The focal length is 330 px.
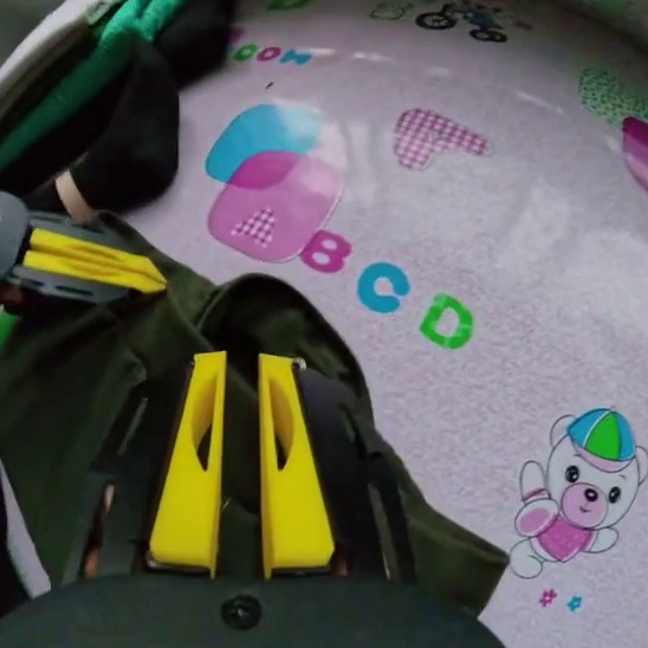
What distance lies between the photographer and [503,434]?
0.194 m

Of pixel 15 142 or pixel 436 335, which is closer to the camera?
pixel 436 335

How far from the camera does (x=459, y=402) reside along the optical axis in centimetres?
20.6

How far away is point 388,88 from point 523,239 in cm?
18.9

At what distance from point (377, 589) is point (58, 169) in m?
0.636

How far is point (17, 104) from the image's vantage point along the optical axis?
0.949 ft

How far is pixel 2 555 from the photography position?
222 millimetres

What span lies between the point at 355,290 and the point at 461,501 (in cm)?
16.0

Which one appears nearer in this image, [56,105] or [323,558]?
[323,558]

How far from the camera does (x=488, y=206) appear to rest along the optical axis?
9.17 inches

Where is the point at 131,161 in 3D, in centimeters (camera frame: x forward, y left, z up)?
(27.4, 18.2, 17.0)

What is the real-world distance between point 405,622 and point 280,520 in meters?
0.032

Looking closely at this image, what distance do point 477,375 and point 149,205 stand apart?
1.134ft

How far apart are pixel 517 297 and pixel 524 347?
33 millimetres

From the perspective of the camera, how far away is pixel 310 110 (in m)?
0.295

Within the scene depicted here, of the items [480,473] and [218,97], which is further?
[218,97]

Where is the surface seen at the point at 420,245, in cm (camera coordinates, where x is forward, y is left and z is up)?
(23.8, -7.1, 5.7)

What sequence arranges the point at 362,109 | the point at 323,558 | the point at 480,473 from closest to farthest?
the point at 323,558 → the point at 480,473 → the point at 362,109

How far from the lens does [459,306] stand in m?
0.221

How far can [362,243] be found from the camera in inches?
9.78

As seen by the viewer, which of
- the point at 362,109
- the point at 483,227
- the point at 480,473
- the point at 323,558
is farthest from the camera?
the point at 362,109

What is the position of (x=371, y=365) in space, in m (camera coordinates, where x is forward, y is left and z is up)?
(0.225, -0.033, -0.028)

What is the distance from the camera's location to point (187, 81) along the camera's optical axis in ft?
1.185
